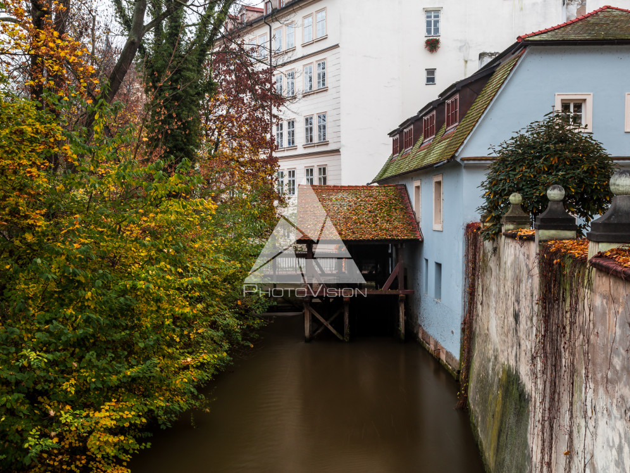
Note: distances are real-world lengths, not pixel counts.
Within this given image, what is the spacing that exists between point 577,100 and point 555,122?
13.2 ft

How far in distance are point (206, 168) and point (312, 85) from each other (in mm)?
12240

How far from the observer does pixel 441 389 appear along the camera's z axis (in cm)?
1387

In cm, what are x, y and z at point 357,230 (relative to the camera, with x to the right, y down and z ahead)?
(139, -19, 1789)

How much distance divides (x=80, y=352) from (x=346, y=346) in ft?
42.3

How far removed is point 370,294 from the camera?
64.7 ft

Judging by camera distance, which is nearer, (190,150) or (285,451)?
(285,451)

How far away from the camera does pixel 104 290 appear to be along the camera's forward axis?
6.88 meters

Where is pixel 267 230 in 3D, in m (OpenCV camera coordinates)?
(-1.74, -0.23, 20.19)

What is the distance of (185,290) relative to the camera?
954 cm

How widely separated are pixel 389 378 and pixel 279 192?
10062 millimetres

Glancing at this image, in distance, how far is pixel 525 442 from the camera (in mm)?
7110

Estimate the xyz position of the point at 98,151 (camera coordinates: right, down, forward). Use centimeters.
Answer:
(-285, -112, 716)

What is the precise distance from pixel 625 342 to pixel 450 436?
7.65 metres

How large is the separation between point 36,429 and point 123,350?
161cm

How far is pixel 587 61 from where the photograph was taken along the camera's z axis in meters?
13.3

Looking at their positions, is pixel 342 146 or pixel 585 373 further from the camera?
pixel 342 146

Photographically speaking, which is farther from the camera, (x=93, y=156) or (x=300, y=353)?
(x=300, y=353)

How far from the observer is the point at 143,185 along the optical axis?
743cm

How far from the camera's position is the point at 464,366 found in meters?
12.7

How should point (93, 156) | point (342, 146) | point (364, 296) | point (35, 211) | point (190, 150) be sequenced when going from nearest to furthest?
point (35, 211)
point (93, 156)
point (190, 150)
point (364, 296)
point (342, 146)

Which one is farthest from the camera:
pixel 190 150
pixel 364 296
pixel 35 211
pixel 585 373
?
pixel 364 296

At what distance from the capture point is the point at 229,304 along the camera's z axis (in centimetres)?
1420
